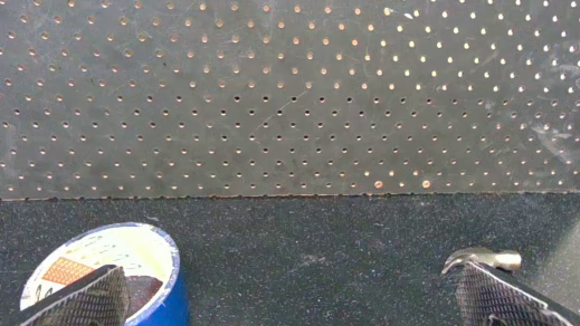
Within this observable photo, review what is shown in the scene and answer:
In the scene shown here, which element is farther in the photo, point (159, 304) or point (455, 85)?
point (455, 85)

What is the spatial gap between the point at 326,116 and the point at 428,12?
122 millimetres

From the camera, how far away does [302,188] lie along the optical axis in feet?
1.217

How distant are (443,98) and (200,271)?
0.261 metres

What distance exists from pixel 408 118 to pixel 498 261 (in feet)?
0.470

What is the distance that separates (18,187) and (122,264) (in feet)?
0.555

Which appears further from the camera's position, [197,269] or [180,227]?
[180,227]

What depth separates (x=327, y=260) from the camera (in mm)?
303

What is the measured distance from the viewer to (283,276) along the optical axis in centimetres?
28.8

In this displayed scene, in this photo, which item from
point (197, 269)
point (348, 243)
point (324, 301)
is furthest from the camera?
point (348, 243)

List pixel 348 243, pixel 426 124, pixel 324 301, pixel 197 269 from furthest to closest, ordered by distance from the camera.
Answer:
pixel 426 124 → pixel 348 243 → pixel 197 269 → pixel 324 301

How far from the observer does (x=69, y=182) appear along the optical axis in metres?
0.356

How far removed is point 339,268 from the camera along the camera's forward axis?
0.297m

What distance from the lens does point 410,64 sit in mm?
320

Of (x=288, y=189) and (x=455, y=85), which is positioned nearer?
(x=455, y=85)

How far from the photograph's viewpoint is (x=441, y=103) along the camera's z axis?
0.338 metres

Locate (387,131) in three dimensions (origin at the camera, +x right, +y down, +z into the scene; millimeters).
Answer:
(93, -30, 348)

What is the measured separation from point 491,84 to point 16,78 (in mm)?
418

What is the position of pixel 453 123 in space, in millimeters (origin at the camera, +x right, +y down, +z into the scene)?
(156, -38, 347)

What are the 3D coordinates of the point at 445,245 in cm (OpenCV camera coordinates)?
(13.7, 7.3, 32.2)

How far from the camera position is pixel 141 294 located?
0.271m

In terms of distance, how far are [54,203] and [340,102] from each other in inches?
11.52

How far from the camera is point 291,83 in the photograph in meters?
0.323
